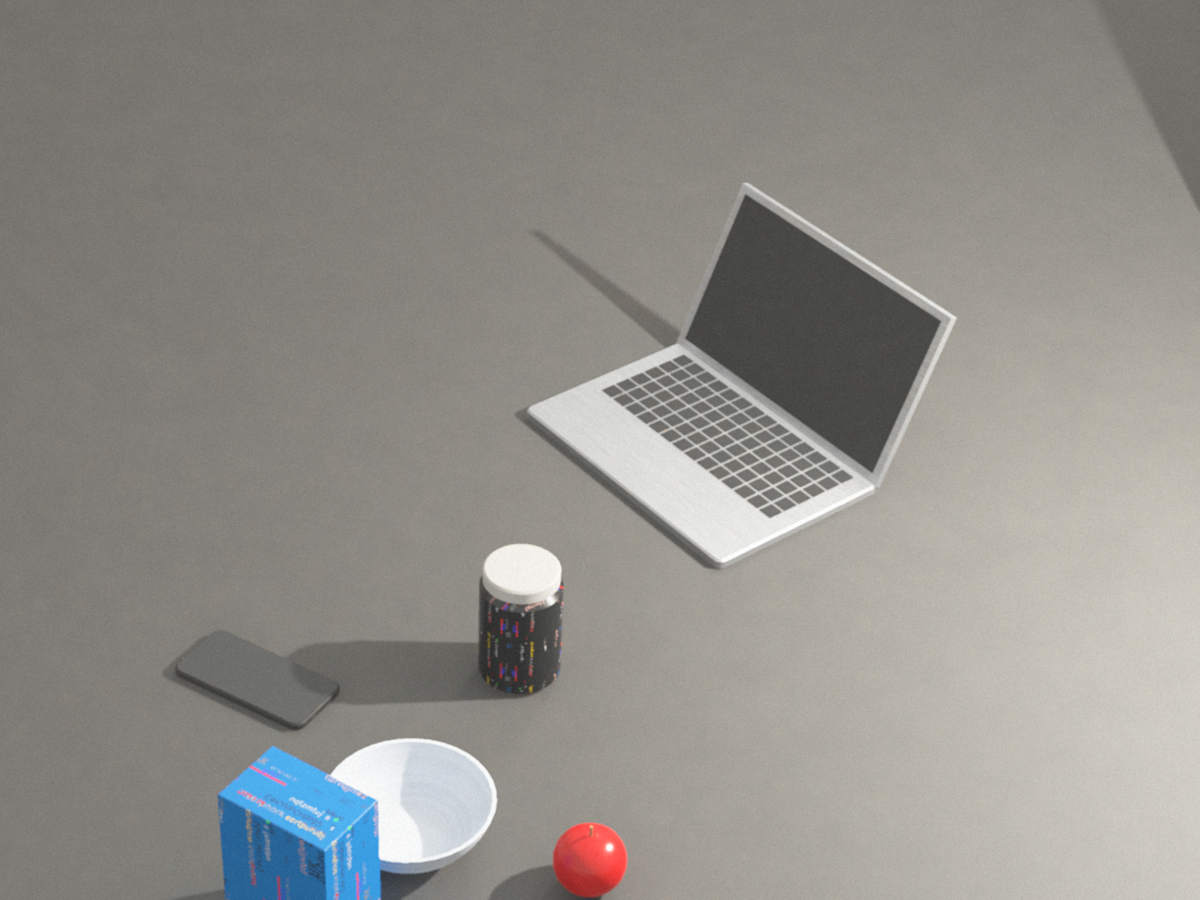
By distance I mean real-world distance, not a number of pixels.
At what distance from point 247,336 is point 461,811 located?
2.488ft

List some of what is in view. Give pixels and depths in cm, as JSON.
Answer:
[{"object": "bowl", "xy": [422, 801], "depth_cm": 215.7}, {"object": "jar", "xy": [520, 619], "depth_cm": 221.8}]

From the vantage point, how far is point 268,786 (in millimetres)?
1962

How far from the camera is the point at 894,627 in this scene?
2371 millimetres

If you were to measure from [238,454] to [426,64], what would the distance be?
2.748 feet

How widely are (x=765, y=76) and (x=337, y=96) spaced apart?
540 millimetres

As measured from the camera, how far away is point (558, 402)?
2617 millimetres

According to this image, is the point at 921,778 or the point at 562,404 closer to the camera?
the point at 921,778

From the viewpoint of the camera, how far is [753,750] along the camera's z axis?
223.1 centimetres

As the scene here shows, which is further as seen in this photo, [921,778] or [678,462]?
[678,462]

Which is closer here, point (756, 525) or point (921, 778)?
point (921, 778)

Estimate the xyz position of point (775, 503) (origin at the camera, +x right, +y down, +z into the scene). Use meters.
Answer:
(0.172, 0.052, 2.493)

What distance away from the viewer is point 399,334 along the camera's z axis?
272.6 cm

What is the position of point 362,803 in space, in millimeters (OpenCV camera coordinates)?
(-182, 271, 1951)

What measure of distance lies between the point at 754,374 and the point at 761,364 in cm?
1.4

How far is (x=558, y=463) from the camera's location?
2554mm

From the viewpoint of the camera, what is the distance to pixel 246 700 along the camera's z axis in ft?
7.370

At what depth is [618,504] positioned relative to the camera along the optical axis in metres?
2.504
